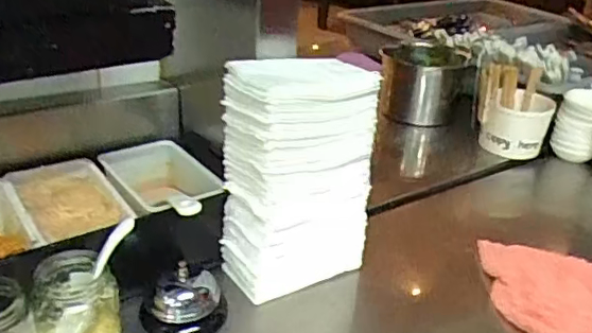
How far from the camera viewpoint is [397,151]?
100.8 centimetres

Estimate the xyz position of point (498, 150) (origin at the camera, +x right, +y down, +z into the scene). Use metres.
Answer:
(0.306, -0.025, 0.940)

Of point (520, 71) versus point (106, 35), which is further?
point (520, 71)

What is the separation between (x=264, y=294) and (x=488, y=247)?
26.7 centimetres

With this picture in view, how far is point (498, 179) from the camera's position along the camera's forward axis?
0.931 meters

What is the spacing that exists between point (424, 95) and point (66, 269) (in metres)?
0.651

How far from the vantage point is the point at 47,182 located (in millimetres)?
640

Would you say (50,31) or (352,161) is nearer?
(50,31)

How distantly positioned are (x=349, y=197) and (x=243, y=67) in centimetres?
17.5

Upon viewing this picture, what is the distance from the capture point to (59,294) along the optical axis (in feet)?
1.630

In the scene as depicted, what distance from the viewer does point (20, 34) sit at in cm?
44.8

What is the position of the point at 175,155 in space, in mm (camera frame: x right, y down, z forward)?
(-137, -13, 708)

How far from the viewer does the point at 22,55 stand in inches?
17.89

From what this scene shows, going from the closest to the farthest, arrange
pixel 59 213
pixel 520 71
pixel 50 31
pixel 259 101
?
1. pixel 50 31
2. pixel 259 101
3. pixel 59 213
4. pixel 520 71

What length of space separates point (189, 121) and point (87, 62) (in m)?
0.250

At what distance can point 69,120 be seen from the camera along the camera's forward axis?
68.6 centimetres

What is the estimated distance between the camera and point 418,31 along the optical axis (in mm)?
1217

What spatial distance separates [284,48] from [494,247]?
12.92 inches

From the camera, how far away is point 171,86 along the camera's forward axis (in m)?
0.727

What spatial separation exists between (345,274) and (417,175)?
41.8 centimetres

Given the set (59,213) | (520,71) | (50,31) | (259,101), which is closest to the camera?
(50,31)

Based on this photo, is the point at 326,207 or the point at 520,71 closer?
the point at 326,207

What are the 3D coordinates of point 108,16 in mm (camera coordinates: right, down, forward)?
(-144, -115, 477)
